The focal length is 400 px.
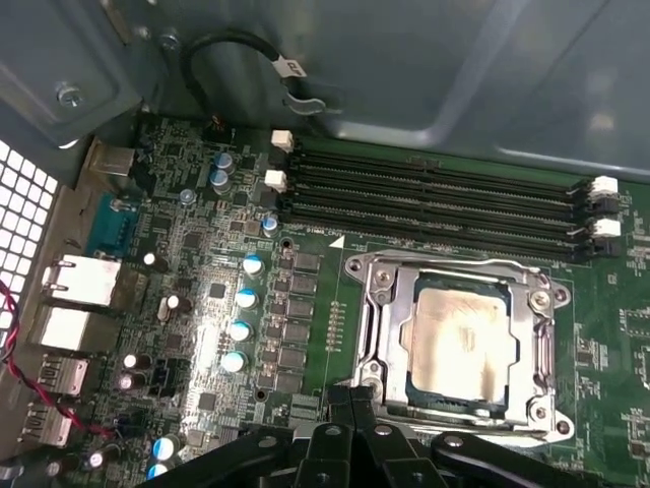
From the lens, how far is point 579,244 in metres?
0.182

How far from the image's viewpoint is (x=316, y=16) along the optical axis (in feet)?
0.448

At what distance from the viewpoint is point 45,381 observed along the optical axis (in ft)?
0.499

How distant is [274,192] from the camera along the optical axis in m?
0.180

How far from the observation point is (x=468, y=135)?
0.185m

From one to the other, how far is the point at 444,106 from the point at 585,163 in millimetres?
80

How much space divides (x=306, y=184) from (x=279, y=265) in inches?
1.60

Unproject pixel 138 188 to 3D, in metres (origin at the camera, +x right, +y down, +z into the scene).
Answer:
(-0.081, -0.027, 0.178)

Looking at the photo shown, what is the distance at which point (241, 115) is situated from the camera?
0.194m

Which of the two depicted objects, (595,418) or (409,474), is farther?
(595,418)

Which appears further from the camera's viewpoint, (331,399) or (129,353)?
(129,353)

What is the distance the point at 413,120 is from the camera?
0.186 meters

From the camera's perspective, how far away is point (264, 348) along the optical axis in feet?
0.562

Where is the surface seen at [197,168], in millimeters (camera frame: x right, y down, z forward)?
(-60, -39, 193)

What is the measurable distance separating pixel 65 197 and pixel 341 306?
11.8cm

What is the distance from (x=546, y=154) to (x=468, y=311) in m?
0.087

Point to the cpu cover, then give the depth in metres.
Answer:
(539, 346), 0.170 metres
